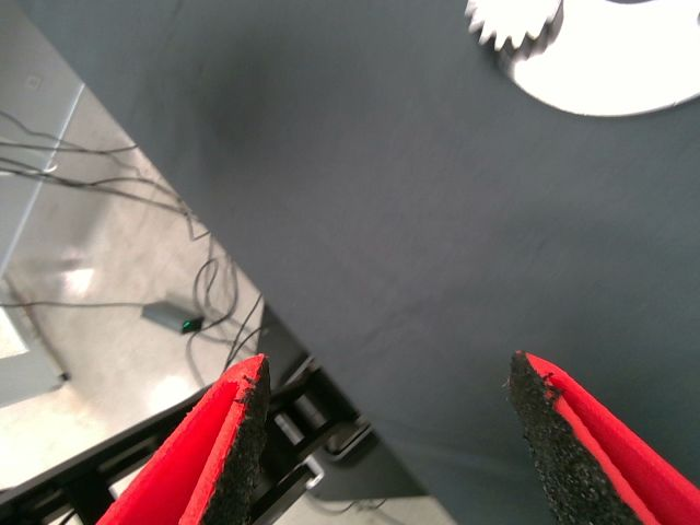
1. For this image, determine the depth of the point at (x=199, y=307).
159.3 cm
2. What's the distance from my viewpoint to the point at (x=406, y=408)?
25.2 cm
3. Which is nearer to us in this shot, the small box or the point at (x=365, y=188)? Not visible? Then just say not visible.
The point at (x=365, y=188)
